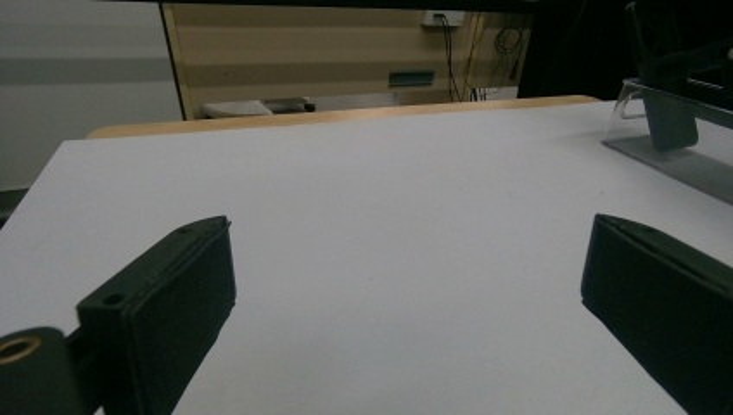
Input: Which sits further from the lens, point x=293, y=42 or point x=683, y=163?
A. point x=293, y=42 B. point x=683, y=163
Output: A. point x=293, y=42
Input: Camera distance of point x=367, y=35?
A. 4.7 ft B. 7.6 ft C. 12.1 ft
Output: A. 4.7 ft
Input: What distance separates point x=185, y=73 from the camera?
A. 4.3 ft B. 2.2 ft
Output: A. 4.3 ft
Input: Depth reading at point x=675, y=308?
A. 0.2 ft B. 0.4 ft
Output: A. 0.2 ft
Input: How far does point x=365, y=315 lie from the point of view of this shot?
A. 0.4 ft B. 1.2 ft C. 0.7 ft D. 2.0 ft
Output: C. 0.7 ft
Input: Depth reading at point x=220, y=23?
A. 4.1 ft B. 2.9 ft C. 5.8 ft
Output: A. 4.1 ft
